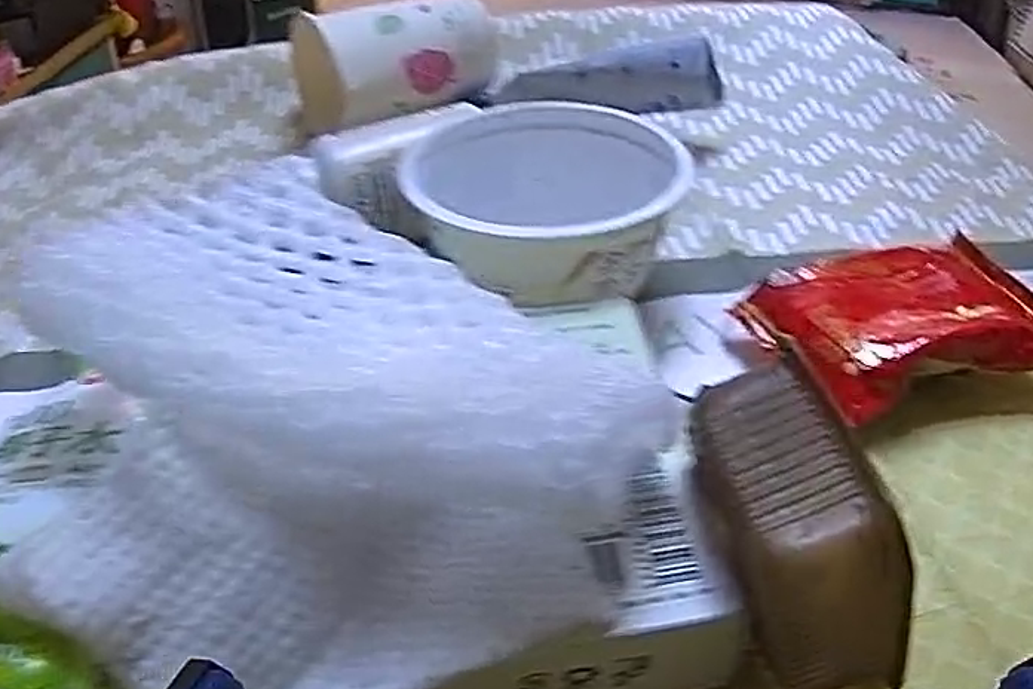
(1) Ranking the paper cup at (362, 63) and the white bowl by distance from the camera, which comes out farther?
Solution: The paper cup, by depth.
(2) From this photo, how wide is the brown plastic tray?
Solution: Maybe 3.4 cm.
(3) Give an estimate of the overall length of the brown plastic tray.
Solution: Roughly 7.4 cm at its longest.
